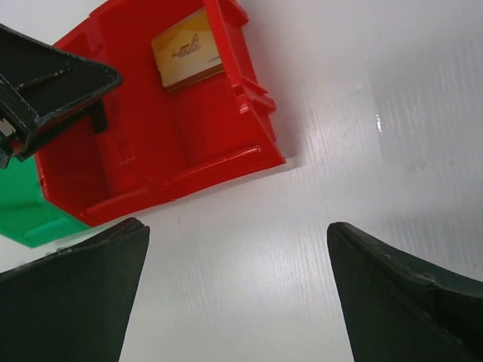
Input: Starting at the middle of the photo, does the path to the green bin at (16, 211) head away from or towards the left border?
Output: Towards.
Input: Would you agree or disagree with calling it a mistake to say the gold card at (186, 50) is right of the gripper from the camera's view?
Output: Agree.
